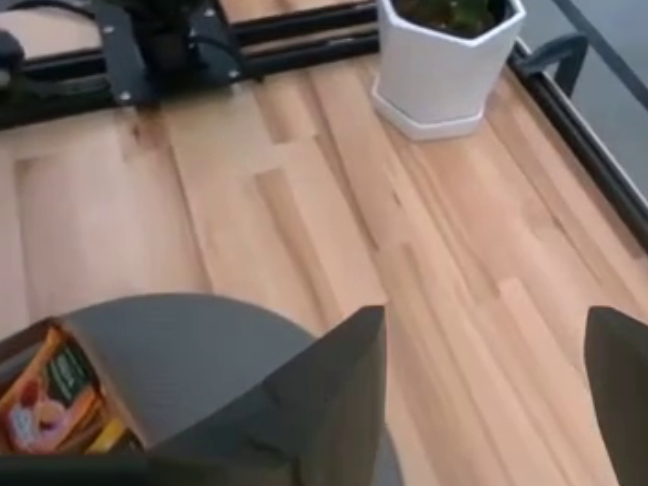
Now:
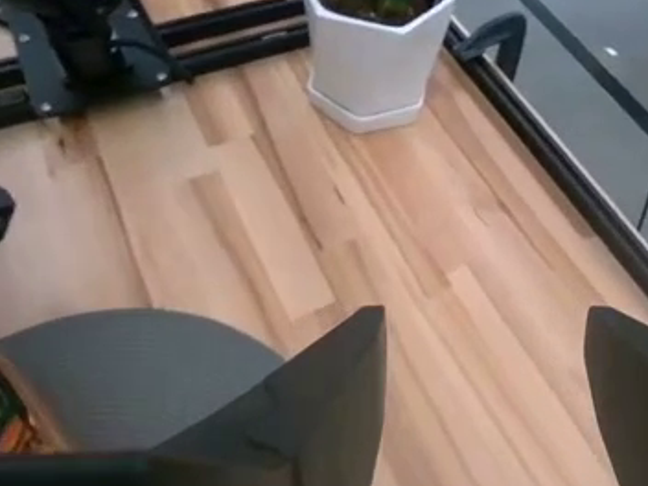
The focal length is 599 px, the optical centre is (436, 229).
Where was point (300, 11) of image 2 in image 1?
[371, 19]
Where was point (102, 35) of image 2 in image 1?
[182, 31]
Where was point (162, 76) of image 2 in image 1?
[234, 73]
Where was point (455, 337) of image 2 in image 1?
[503, 347]
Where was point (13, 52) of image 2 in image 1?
[98, 42]
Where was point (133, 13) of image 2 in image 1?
[210, 12]
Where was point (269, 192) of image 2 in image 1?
[329, 191]
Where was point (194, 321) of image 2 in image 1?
[252, 310]
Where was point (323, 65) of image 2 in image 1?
[390, 72]
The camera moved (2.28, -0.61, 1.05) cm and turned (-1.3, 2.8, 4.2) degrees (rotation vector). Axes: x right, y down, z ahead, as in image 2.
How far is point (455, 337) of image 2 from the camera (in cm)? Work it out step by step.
Same point in image 1: (503, 347)
Lens distortion: small
Corrected for the turn = (503, 347) rotated by (1.3, -2.8, -4.2) degrees = (481, 328)
Shift in x = 481 - 455 = 26 px
Pixels from centre = 481 - 436 = 45 px
Depth = (focal length × move right - pixels from centre × move ahead) / shift = (599 × 2.28 - 45 × 1.05) / 26 = (1365.72 - 47.25) / 26 = 1318.47 / 26 = 50.7 cm
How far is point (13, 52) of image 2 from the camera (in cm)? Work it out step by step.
Same point in image 1: (98, 42)
Lens distortion: small
Corrected for the turn = (98, 42) rotated by (1.3, -2.8, -4.2) degrees = (42, 48)
Shift in x = 42 - 13 = 29 px
Pixels from centre = 42 - 436 = -394 px
Depth = (focal length × move right - pixels from centre × move ahead) / shift = (599 × 2.28 - (-394) × 1.05) / 29 = (1365.72 - (-413.7)) / 29 = 1779.42 / 29 = 61.4 cm
